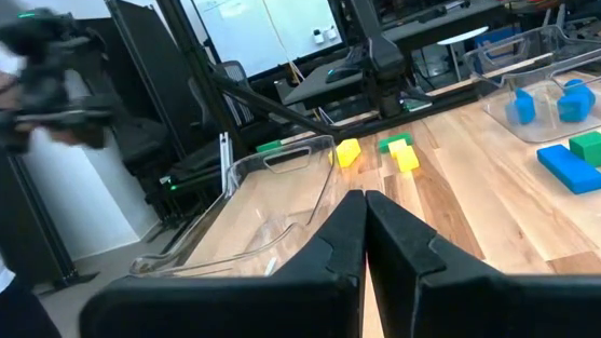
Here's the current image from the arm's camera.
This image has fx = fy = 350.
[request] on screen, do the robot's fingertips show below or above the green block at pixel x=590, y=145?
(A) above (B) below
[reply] (B) below
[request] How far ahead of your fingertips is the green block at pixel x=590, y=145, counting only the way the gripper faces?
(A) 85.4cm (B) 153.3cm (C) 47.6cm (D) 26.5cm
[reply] (D) 26.5cm
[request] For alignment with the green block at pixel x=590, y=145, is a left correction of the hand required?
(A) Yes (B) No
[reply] (B) No
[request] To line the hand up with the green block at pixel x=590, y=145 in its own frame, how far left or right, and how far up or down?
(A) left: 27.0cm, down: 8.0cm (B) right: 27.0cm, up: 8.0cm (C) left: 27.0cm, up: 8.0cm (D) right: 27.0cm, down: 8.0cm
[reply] (D) right: 27.0cm, down: 8.0cm
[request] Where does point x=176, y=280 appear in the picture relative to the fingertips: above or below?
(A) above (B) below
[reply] (B) below
